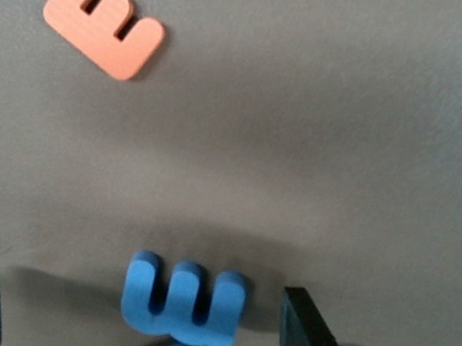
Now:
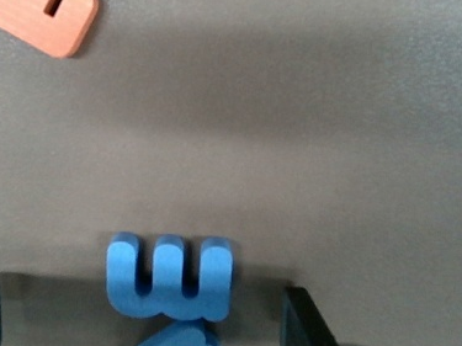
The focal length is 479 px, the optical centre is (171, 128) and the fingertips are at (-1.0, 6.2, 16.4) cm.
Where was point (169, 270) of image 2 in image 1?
[183, 296]
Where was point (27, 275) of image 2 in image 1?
[46, 274]
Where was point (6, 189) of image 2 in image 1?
[43, 190]
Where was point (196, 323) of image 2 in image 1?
out of view
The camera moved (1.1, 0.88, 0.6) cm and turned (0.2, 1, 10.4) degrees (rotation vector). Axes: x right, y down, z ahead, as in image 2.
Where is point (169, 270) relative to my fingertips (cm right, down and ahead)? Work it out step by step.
Same point in image 1: (183, 296)
Lens distortion: small
With the camera's turn undone = (183, 296) rotated by (-0.2, -1, -10.4) degrees = (205, 294)
Parallax in x = 205 - 169 = 36 px
Pixels from centre = 205 - 171 = 34 px
Depth = (focal length × move right - pixels from centre × move ahead) / parallax = (479 × 1.1 - 34 × 0.6) / 36 = (526.9 - 20.4) / 36 = 506.5 / 36 = 14.1 cm
Right of the camera = (x - centre x) × depth / focal length = (169 - 171) × 14.1 / 479 = -0.1 cm
Down from the camera = (y - centre y) × depth / focal length = (270 - 128) × 14.1 / 479 = 4.2 cm
From the fingertips = (right, down, depth) - fingertips = (-0.1, 4.2, 14.1) - (-1.0, 6.2, 16.4) = (0.9, -2.0, -2.3) cm
Between the fingers? no
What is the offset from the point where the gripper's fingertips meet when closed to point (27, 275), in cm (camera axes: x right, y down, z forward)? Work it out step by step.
Same point in image 1: (46, 274)
Lens distortion: small
With the camera's turn undone = (46, 274) rotated by (-0.2, -1, -10.4) degrees = (66, 297)
Parallax in x = 66 - 27 = 39 px
Pixels from centre = 66 - 171 = -105 px
Depth = (focal length × move right - pixels from centre × move ahead) / parallax = (479 × 1.1 - (-105) × 0.6) / 39 = (526.9 - (-63)) / 39 = 589.9 / 39 = 15.1 cm
Right of the camera = (x - centre x) × depth / focal length = (27 - 171) × 15.1 / 479 = -4.5 cm
Down from the camera = (y - centre y) × depth / focal length = (275 - 128) × 15.1 / 479 = 4.6 cm
From the fingertips = (right, down, depth) - fingertips = (-4.5, 4.6, 15.1) - (-1.0, 6.2, 16.4) = (-3.5, -1.6, -1.3) cm
Between the fingers? maybe
